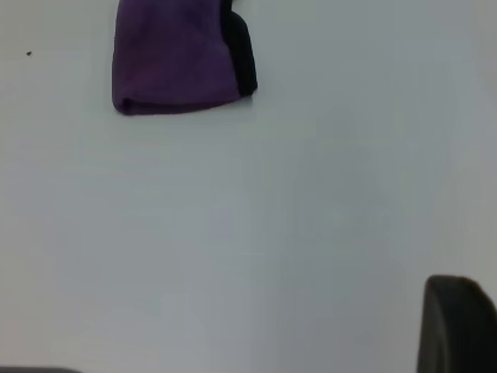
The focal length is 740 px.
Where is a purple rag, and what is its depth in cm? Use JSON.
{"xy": [182, 45], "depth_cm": 57.8}
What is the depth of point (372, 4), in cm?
62.5
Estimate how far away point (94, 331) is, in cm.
47.4
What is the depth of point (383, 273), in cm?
49.6
